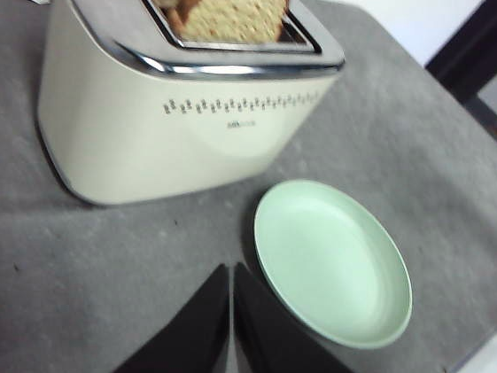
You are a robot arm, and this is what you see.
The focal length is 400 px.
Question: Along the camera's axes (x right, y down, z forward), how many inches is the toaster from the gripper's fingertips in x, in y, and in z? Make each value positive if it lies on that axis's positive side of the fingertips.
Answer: (-2.1, -2.7, 7.2)

